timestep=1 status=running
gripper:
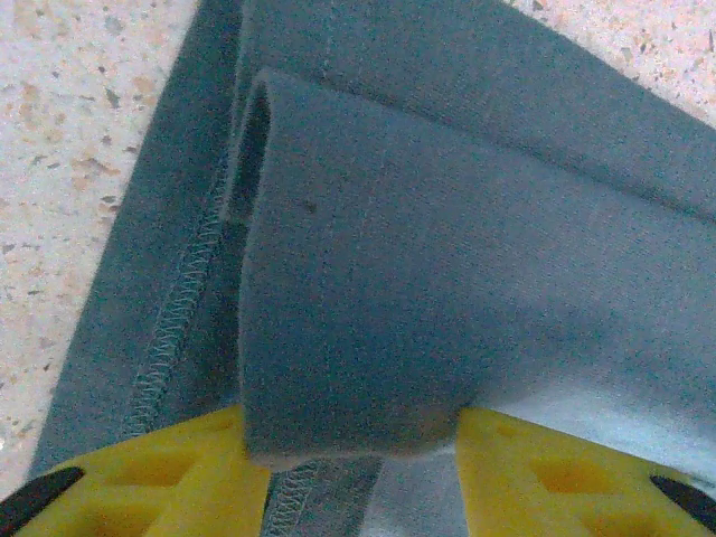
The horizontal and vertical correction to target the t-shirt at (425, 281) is 1.1 centimeters right and 3.3 centimeters up.
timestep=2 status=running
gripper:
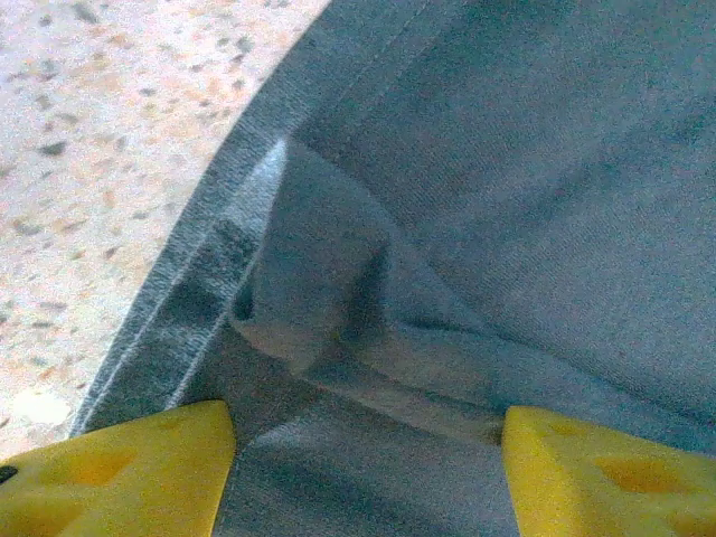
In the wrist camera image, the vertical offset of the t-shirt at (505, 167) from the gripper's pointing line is 4.8 centimeters up.
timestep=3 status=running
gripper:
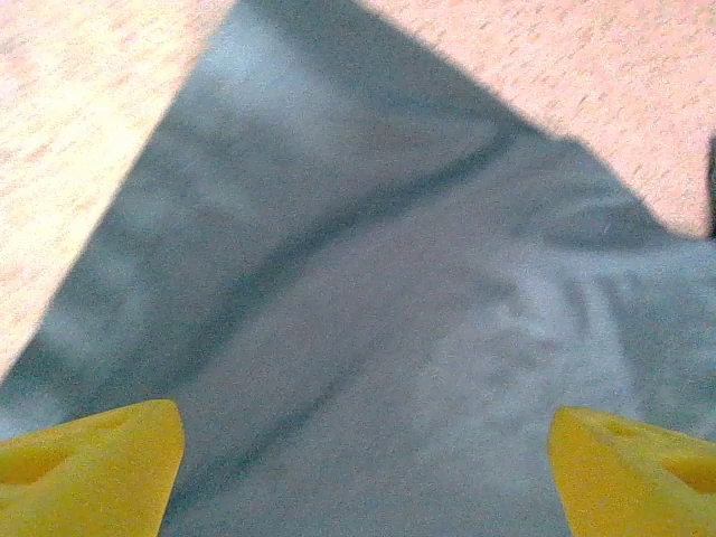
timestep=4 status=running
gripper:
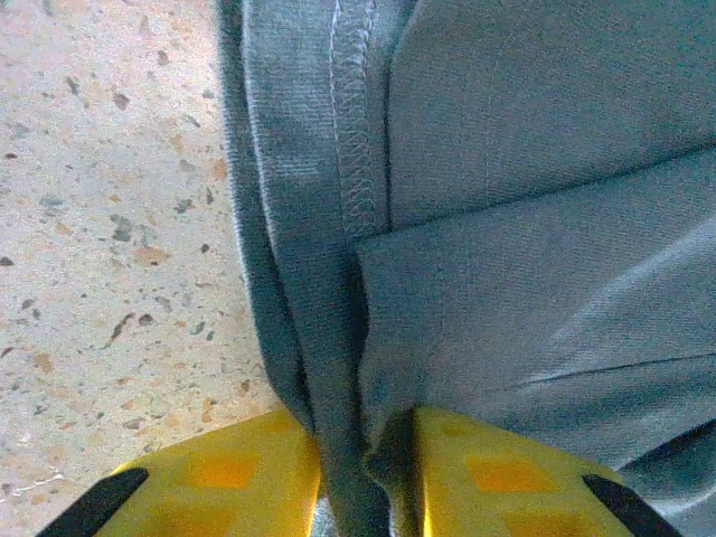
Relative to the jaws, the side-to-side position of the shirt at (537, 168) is 3.7 centimeters right.
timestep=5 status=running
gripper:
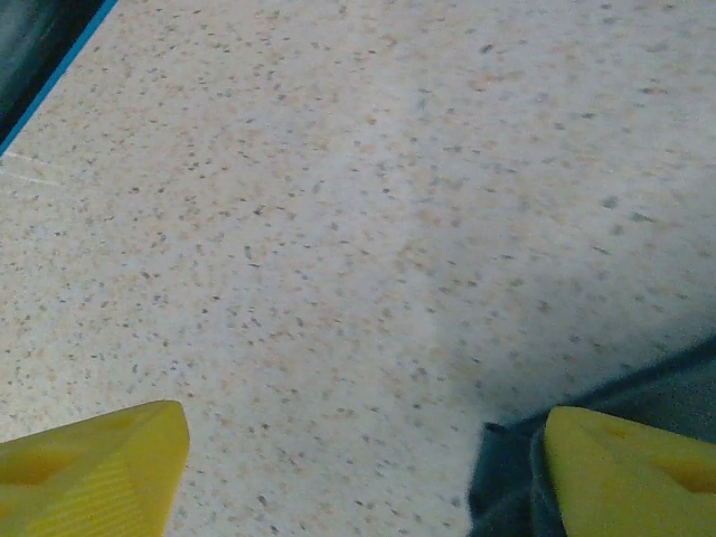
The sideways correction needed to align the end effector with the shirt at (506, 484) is 4.1 centimeters right.
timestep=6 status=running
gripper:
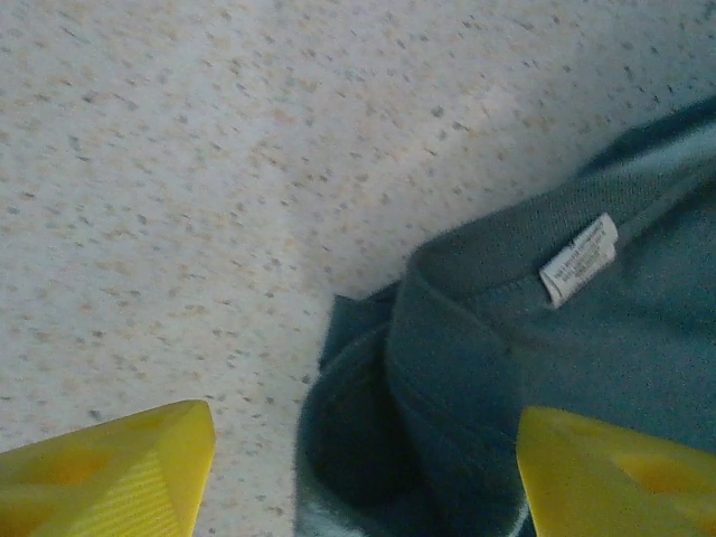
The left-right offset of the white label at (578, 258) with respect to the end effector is 6.9 centimeters right.
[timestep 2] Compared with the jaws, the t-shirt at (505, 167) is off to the right.
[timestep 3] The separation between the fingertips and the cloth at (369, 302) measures 13.0 centimeters.
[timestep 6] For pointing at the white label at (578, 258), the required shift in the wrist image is up.
